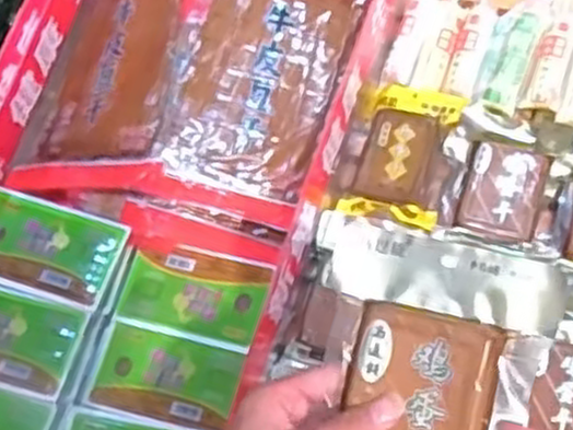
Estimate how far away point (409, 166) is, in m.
0.89
